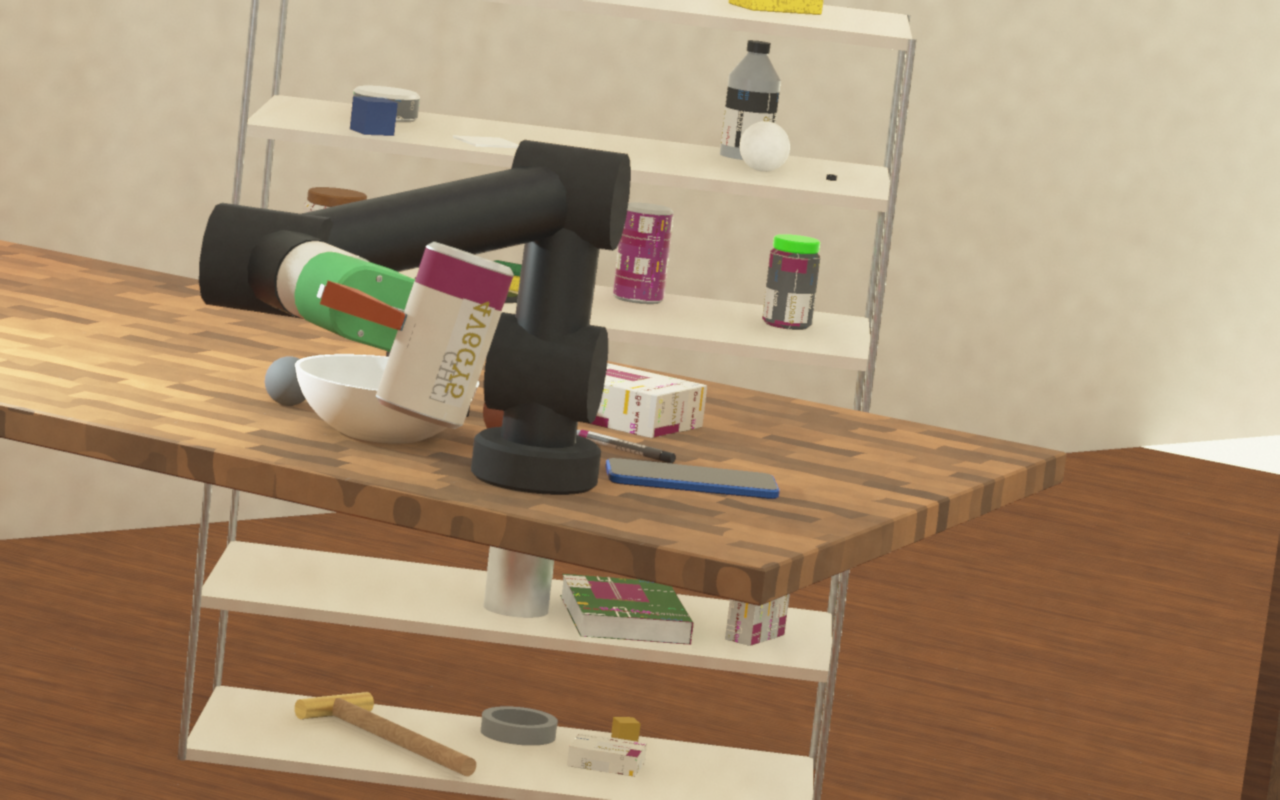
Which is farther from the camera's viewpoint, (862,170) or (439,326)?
(862,170)

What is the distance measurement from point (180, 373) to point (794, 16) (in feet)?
5.47

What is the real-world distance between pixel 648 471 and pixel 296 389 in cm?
33.3

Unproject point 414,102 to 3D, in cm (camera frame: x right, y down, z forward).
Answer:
(-28.6, -37.7, 536.9)

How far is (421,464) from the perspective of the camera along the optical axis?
11.467ft

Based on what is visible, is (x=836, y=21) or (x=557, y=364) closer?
(x=557, y=364)

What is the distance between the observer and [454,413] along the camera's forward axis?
3022 mm

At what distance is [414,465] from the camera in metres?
3.49

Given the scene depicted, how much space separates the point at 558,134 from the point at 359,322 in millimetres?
2348

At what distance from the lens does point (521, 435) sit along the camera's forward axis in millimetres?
3447

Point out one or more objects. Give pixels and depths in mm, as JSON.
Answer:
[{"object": "ball", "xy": [284, 382], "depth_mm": 3648}, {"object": "can", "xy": [444, 336], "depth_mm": 3008}]

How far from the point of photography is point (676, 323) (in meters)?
5.31

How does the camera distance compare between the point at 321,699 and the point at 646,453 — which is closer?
the point at 646,453

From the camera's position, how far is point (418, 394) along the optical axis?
3010mm

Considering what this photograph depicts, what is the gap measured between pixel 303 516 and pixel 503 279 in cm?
377.3

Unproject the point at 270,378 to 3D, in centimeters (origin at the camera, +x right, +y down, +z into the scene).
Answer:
(-31.9, -1.9, 365.4)

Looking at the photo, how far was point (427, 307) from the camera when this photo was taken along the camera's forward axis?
118.58 inches

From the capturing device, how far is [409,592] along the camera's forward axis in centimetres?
543.6
